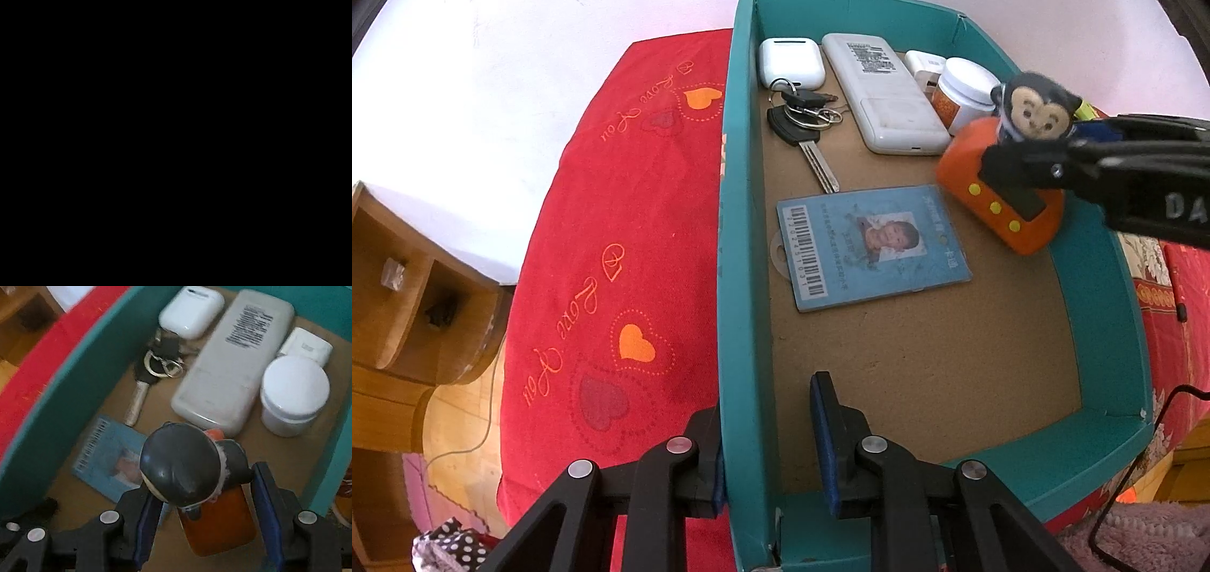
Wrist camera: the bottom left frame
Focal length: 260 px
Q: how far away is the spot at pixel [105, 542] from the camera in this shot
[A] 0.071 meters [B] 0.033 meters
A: A
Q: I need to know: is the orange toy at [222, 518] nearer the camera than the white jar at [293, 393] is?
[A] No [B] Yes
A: B
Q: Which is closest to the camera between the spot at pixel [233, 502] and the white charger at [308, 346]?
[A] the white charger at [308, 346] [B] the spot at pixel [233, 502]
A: B
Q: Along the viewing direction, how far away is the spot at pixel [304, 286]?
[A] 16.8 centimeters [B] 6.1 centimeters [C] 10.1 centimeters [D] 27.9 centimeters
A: A
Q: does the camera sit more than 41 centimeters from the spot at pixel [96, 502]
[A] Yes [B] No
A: B
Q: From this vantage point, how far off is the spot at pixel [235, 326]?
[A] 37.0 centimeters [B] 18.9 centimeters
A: B
